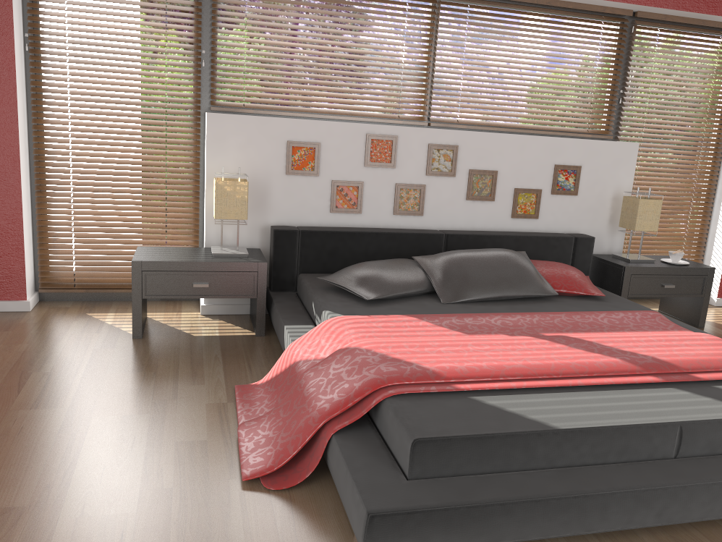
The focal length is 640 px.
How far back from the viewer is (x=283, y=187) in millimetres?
3875

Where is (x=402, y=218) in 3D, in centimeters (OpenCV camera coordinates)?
(27, -34, 411)

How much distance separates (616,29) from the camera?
4491 millimetres

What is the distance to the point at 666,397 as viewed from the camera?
227 centimetres

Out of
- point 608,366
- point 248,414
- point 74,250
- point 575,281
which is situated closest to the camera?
point 608,366

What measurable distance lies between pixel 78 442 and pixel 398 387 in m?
1.18

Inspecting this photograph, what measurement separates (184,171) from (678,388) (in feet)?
9.75

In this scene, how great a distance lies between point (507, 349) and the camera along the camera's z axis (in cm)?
253

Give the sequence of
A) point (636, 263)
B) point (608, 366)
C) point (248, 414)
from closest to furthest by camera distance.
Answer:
point (608, 366) → point (248, 414) → point (636, 263)

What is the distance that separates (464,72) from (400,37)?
500 millimetres

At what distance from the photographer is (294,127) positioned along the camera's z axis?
381cm

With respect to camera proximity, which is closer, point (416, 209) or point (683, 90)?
point (416, 209)

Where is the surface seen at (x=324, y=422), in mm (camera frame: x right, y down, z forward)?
(-121, 501, 2126)

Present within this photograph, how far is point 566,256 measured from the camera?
426 cm

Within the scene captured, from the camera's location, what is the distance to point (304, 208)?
12.9 ft

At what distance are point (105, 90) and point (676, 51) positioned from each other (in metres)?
3.93

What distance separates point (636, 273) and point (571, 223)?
1.84 ft

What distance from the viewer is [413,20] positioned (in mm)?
4180

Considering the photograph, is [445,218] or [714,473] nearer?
[714,473]

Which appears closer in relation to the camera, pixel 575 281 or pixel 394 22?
pixel 575 281

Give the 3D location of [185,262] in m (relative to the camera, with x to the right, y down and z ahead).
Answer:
(-0.93, -0.05, 3.39)

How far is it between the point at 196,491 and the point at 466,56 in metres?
3.30

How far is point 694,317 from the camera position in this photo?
4.38 meters
